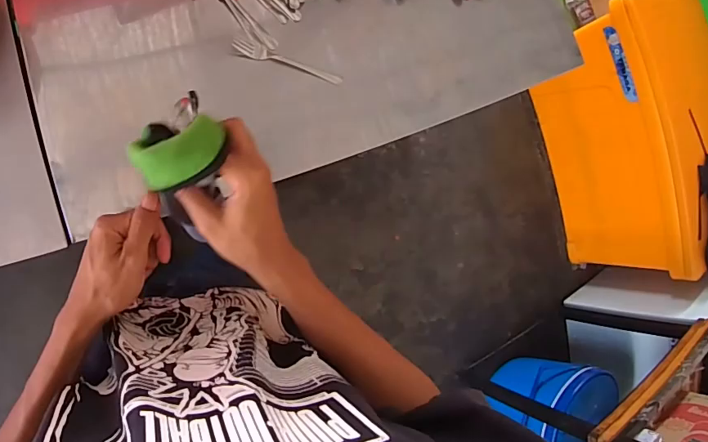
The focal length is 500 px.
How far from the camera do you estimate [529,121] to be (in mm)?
1903

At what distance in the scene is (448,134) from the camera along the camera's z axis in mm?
1738

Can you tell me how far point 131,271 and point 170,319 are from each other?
0.287ft

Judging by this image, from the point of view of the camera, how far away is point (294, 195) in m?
1.547

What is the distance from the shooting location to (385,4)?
2.604ft

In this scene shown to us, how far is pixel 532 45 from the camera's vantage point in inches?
35.76

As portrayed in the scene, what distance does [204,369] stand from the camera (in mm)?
358

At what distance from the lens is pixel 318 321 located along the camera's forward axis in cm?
42.6

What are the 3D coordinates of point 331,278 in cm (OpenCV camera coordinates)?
(-6.5, 18.0, 157.2)

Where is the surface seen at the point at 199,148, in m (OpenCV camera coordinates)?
(-0.112, -0.053, 0.351)

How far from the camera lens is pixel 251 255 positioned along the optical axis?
15.83 inches

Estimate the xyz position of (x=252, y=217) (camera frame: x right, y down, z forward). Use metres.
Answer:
(-0.080, -0.003, 0.390)

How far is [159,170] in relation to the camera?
0.351 m
